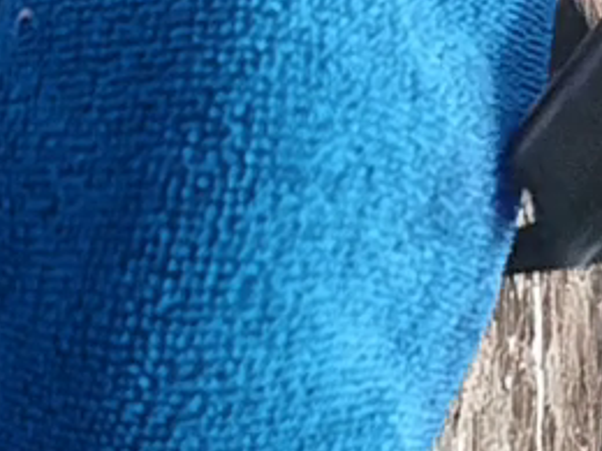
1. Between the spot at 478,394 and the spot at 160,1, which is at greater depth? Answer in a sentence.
Of the spot at 478,394 and the spot at 160,1, the camera is farther from the spot at 478,394.
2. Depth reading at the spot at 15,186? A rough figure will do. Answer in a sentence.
The distance from the camera to the spot at 15,186 is 7cm.
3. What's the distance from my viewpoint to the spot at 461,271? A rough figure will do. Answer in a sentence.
The estimated depth of the spot at 461,271 from the camera is 8cm.
